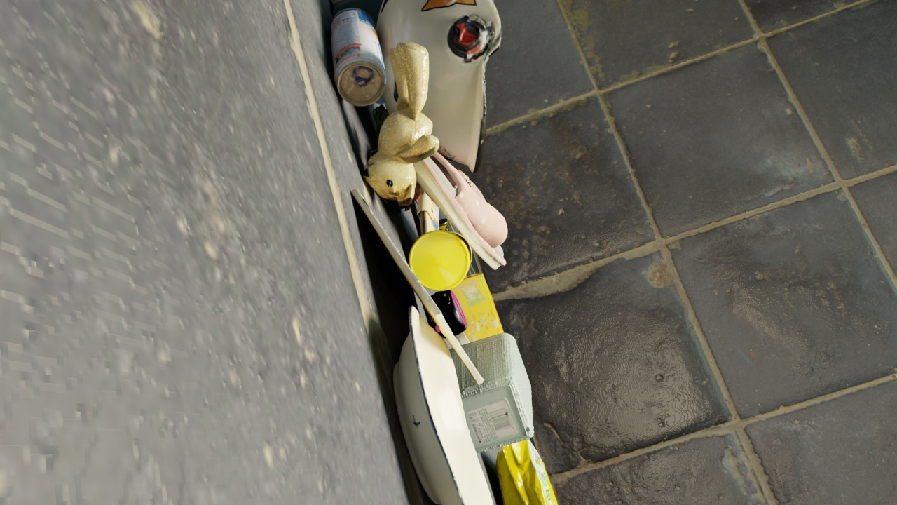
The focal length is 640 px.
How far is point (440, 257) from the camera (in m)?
0.813
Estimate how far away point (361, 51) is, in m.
0.668
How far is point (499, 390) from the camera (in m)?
0.687
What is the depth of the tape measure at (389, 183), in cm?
73.5
